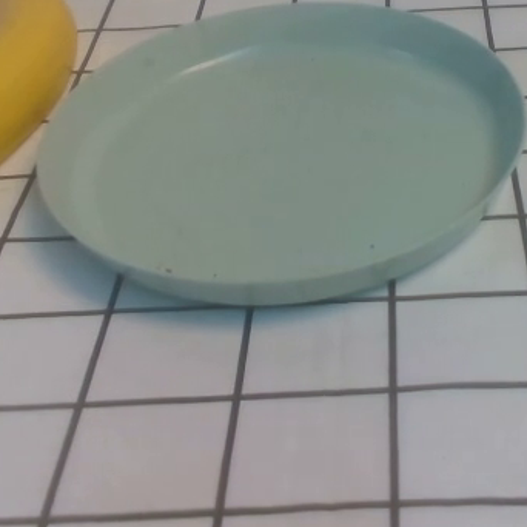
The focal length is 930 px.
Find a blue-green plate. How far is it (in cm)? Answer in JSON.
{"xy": [276, 153], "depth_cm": 40.1}
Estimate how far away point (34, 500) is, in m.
0.275
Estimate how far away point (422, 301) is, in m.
0.331
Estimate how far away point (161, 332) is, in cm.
32.6
